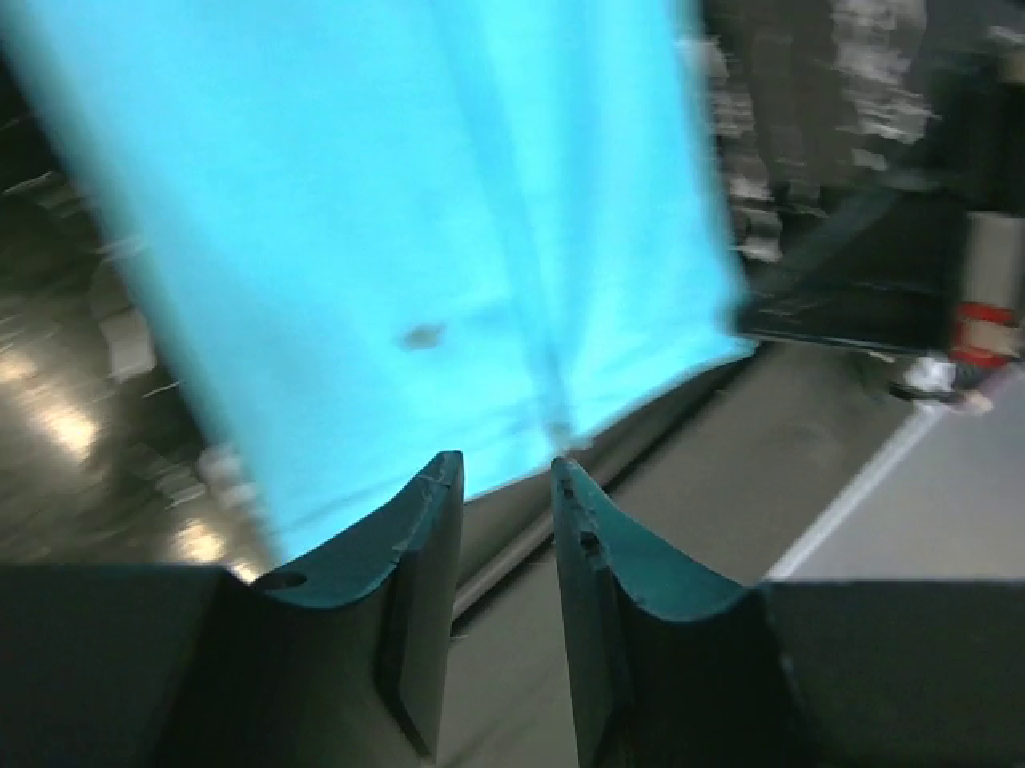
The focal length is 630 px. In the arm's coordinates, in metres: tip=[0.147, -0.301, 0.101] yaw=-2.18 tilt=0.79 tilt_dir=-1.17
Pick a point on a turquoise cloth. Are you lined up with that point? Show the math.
Turquoise cloth: pixel (428, 220)
Where the gripper would land if lowered straight down: (394, 394)
Offset right in the picture ≈ 0.014 m
Offset up in the picture ≈ 0.061 m
Picture right, in the arm's axes = (cos(yaw), sin(yaw)) = (cos(-2.18), sin(-2.18)) = (-0.572, -0.820)
Picture up, in the arm's axes = (-sin(yaw), cos(yaw)) = (0.820, -0.572)
Move = offset right × picture right + offset up × picture up = 0.014 × (-0.572, -0.820) + 0.061 × (0.820, -0.572) = (0.042, -0.046) m
Target = tip + move = (0.147, -0.301) + (0.042, -0.046) = (0.189, -0.347) m
Length of the move = √(0.042² + (-0.046)²) = 0.062 m
Lined up (within 0.02 m)? 0.062 ≥ 0.02, so no
